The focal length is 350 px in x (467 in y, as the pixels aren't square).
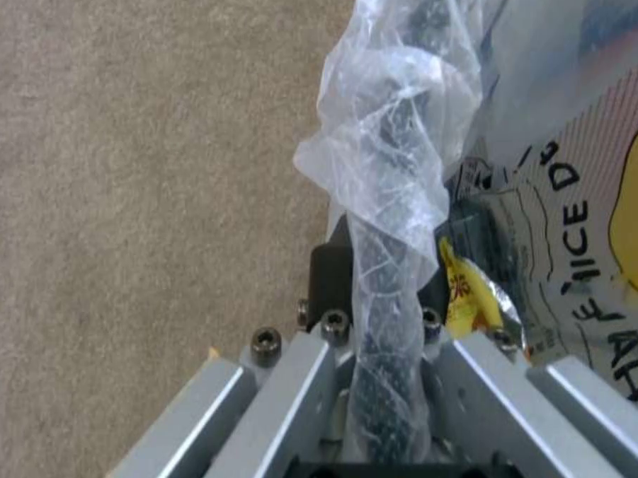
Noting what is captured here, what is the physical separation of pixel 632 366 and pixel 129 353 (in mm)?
365

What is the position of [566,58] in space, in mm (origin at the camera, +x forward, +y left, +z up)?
(174, -127, 70)

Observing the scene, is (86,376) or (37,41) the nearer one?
(86,376)

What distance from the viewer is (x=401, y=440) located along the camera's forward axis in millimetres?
94

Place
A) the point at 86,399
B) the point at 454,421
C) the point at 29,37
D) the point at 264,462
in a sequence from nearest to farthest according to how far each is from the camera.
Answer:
the point at 264,462
the point at 454,421
the point at 86,399
the point at 29,37

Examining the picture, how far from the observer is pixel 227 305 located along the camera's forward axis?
334 millimetres

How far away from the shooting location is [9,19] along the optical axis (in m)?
0.355

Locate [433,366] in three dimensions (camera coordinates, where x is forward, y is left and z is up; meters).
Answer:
(0.096, -0.032, -0.027)

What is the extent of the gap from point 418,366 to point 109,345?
29.7 cm

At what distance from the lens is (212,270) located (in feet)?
1.110

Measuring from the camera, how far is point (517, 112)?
0.204 m

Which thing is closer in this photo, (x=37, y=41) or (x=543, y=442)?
(x=543, y=442)

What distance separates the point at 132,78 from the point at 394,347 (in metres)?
0.375

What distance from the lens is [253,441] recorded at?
66 millimetres

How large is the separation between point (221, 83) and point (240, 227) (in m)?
0.127

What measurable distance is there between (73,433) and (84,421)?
0.010 meters

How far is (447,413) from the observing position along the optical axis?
9.3cm

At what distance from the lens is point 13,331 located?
0.948 feet

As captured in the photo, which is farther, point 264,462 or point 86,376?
point 86,376

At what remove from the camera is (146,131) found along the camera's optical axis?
353 mm

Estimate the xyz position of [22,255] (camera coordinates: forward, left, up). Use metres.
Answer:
(0.303, 0.259, -0.011)

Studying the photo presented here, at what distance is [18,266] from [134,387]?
0.417ft

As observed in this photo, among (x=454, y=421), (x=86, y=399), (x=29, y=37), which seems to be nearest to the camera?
(x=454, y=421)
